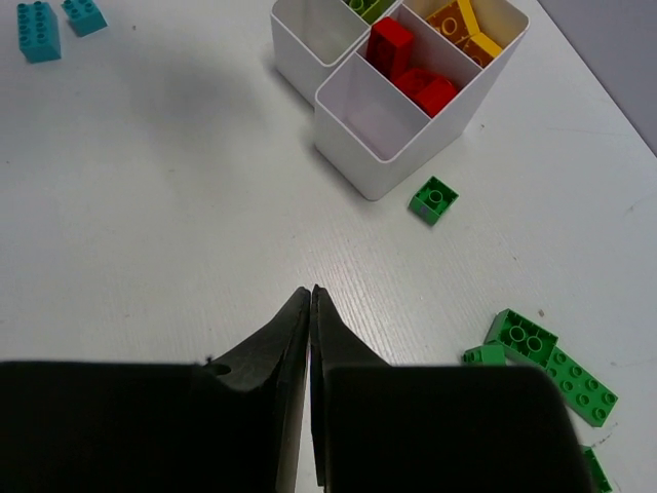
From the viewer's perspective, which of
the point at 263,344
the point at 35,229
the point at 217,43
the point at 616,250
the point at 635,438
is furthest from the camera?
the point at 217,43

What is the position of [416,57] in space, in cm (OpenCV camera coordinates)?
(7.7, -17.3, 35.3)

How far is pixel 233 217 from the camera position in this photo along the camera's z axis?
382 mm

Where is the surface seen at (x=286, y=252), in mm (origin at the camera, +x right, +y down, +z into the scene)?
(-39, 0, 373)

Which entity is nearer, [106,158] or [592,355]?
[592,355]

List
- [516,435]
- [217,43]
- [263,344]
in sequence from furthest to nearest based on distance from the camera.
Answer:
[217,43] > [263,344] > [516,435]

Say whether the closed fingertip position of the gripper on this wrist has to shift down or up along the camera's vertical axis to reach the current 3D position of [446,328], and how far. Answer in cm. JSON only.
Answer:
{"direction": "down", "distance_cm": 5.1}

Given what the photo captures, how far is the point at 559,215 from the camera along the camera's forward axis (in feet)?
1.325

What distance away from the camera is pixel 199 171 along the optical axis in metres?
0.397

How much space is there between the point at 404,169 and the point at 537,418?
0.362m

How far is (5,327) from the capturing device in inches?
13.17

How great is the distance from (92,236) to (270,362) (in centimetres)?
35.4

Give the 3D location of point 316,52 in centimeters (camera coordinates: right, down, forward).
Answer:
(-1.4, -22.3, 44.8)

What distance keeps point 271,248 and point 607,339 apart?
1.041ft

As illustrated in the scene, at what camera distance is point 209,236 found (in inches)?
14.71

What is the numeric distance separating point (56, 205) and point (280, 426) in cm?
41.1

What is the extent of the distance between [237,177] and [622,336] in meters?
0.391

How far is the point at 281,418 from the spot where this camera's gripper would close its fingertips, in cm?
9.1

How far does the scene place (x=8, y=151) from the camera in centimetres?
39.3

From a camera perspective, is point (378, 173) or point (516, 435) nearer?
point (516, 435)

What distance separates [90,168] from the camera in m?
0.392

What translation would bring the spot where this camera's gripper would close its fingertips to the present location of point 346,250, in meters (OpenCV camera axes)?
(0.023, -0.019, 0.228)

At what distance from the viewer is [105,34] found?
1.483ft

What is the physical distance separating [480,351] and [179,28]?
0.471 m

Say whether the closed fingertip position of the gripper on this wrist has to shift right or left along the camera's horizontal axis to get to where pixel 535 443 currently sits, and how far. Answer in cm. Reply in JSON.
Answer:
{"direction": "right", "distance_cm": 2.2}

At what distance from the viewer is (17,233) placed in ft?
1.194

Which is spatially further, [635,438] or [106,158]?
[106,158]
